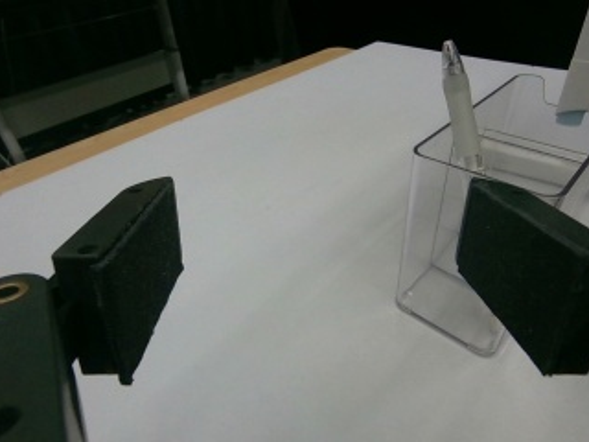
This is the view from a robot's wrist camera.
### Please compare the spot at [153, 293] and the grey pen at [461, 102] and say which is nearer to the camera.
the spot at [153, 293]

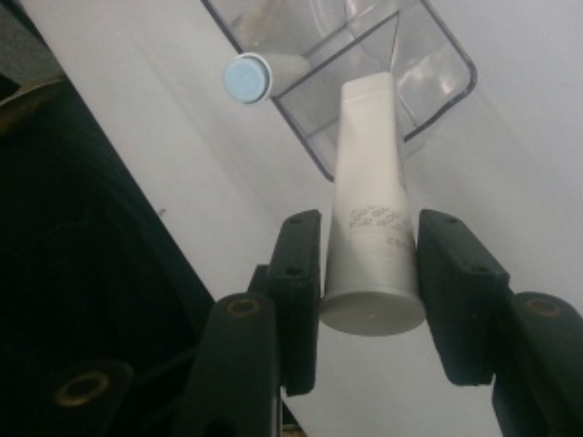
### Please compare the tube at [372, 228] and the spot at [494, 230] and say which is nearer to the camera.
the tube at [372, 228]

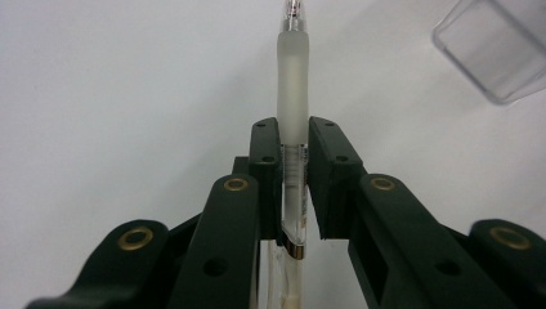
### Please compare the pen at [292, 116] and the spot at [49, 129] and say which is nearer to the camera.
the pen at [292, 116]

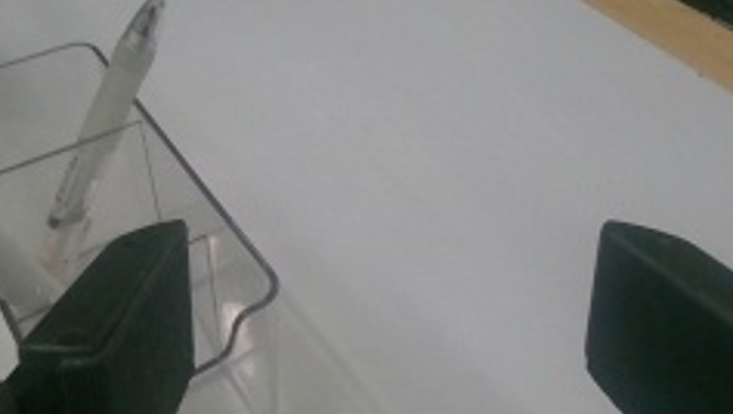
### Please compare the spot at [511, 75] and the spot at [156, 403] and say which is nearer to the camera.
the spot at [156, 403]

